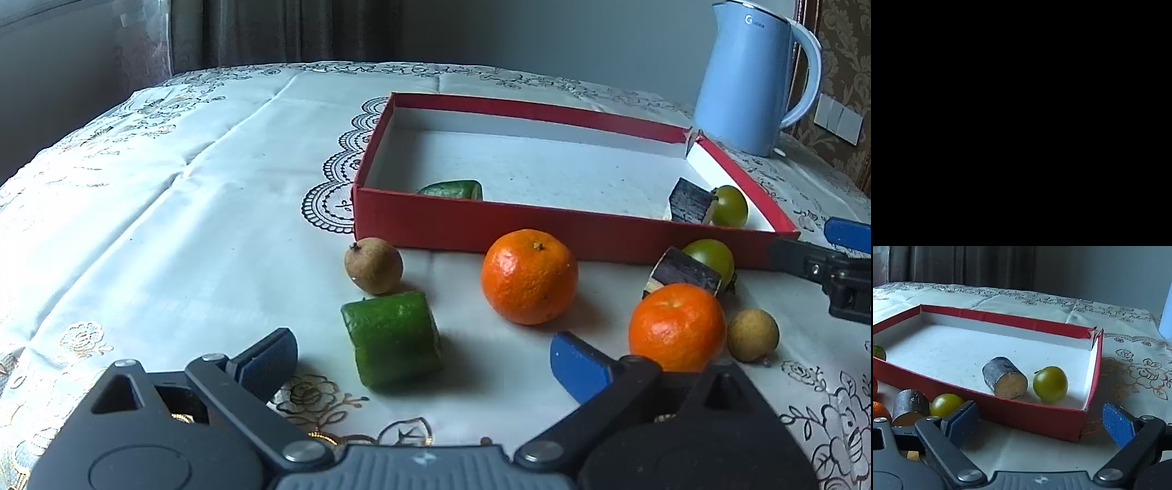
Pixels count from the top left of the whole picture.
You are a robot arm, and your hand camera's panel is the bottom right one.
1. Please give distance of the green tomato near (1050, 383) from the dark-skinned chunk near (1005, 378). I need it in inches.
My estimate is 1.7 inches.
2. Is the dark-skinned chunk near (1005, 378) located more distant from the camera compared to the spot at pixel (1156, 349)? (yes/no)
No.
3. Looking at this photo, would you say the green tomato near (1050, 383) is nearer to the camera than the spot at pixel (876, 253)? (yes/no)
Yes.
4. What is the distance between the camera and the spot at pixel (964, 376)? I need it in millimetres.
275 millimetres from the camera.
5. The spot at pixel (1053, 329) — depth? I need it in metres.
The spot at pixel (1053, 329) sits about 0.351 metres away.
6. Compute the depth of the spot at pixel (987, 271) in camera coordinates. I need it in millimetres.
About 1147 millimetres.
